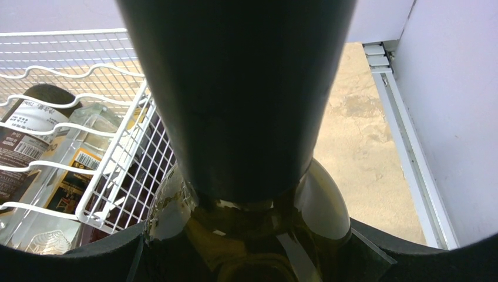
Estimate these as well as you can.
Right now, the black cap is 12 cm from the gripper tips.
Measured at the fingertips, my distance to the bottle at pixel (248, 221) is 8 cm.
